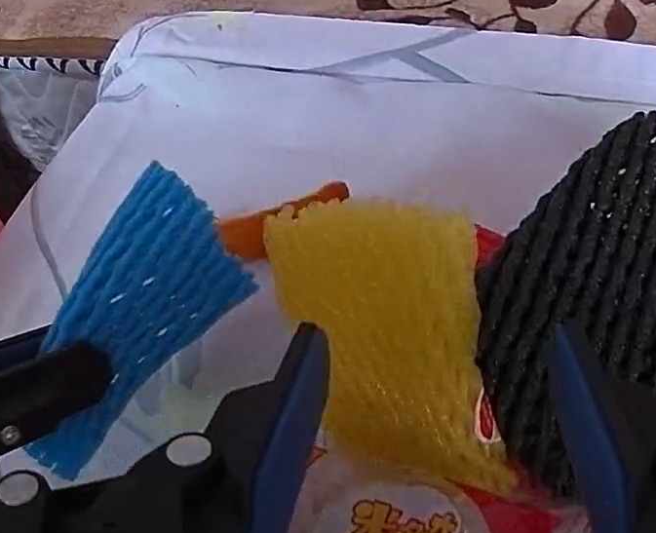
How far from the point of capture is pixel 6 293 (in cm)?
23.8

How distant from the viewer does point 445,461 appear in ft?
0.44

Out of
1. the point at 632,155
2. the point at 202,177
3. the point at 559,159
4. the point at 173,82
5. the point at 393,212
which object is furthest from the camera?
the point at 173,82

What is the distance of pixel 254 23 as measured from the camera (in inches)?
11.52

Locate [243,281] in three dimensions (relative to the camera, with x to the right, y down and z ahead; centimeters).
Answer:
(-2.4, 0.4, 16.8)

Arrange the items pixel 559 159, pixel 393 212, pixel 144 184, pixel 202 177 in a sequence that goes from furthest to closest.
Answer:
pixel 202 177, pixel 559 159, pixel 144 184, pixel 393 212

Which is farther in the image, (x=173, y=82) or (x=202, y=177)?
(x=173, y=82)

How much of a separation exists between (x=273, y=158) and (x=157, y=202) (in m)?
0.09

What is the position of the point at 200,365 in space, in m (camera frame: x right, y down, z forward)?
(-0.045, 0.035, 0.203)

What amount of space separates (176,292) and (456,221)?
82mm

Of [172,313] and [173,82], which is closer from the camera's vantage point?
[172,313]

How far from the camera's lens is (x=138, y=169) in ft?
0.86

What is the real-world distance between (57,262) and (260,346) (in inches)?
4.21

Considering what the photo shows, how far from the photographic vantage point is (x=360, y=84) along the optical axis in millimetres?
255

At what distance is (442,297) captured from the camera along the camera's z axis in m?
0.12

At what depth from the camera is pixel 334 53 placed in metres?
0.27

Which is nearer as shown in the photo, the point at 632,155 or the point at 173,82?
the point at 632,155

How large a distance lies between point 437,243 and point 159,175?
8.8cm

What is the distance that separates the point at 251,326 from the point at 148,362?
0.166 ft

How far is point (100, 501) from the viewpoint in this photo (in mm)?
82

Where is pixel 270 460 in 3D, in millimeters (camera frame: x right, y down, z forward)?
(-9, 29, 87)

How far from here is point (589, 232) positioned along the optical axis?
0.14 m

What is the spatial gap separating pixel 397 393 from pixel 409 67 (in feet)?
0.55
